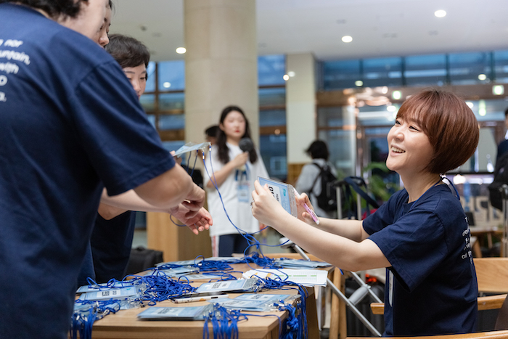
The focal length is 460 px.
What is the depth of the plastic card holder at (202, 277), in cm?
159.1
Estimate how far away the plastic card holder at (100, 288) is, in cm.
140.6
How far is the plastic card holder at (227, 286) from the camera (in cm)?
133.2
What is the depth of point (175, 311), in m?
1.052
